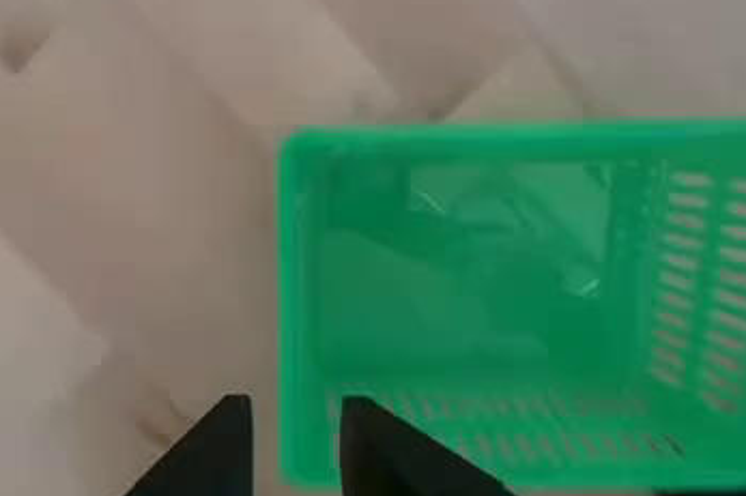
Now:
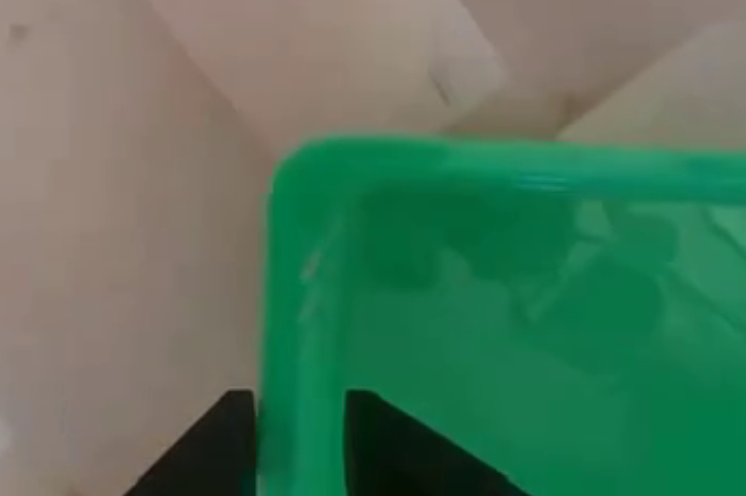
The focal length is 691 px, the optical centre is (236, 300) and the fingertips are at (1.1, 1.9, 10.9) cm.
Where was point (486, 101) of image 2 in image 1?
[387, 116]
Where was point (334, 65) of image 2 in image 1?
[300, 99]
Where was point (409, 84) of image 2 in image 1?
[342, 107]
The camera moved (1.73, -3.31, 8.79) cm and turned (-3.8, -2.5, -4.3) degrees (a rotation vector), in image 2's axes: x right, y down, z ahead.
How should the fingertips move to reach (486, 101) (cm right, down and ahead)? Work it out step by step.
Same point in image 1: (387, 116)
Lens distortion: small
With the camera's turn undone = (387, 116) rotated by (3.8, 2.5, 4.3) degrees = (438, 77)
Disparity in x = 438 - 486 = -48 px
Pixels from centre = 438 - 236 = 202 px
Depth = (focal length * move right - pixels from centre * move ahead) / disparity = (691 * 1.73 - 202 * 8.79) / (-48) = (1195.43 - 1775.58) / (-48) = -580.15 / (-48) = 12.1 cm
Right of the camera = (x - centre x) * depth / focal length = (486 - 236) * 12.1 / 691 = 4.4 cm
Down from the camera = (y - centre y) * depth / focal length = (101 - 300) * 12.1 / 691 = -3.5 cm
Offset = (right, down, depth) - fingertips = (4.4, -3.5, 12.1) - (1.1, 1.9, 10.9) = (3.3, -5.4, 1.2) cm
Between the fingers? no
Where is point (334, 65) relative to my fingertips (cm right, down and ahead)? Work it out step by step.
Same point in image 1: (300, 99)
Lens distortion: small, but the point shifts too little to triangulate reliably
Estimated depth ≈ 12.2 cm
Right of the camera = (x - centre x) * depth / focal length = (334 - 236) * 12.2 / 691 = 1.7 cm
Down from the camera = (y - centre y) * depth / focal length = (65 - 300) * 12.2 / 691 = -4.1 cm
Offset = (right, down, depth) - fingertips = (1.7, -4.1, 12.2) - (1.1, 1.9, 10.9) = (0.6, -6.0, 1.3) cm
Between the fingers? no
